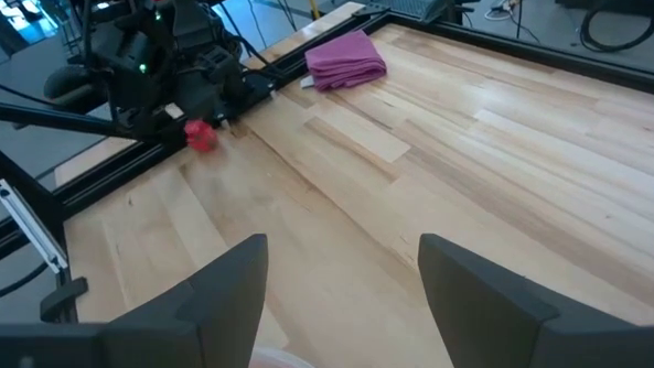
| depth of the point at column 277, row 121 | 24.2 in. |
| the point at column 145, row 214 depth (from camera) | 20.9 in. |
| the point at column 312, row 269 distance from lens | 15.8 in. |
| the point at column 532, row 242 compared to the point at column 74, row 92, nearer | The point at column 532, row 242. |
| direct distance the point at column 277, row 121–the point at column 532, row 242 | 16.5 in. |
| depth order the point at column 40, row 51 vs the point at column 625, row 171 - farther | The point at column 40, row 51. |
| distance from the point at column 74, row 92 to the point at column 312, row 269 | 27.8 in. |
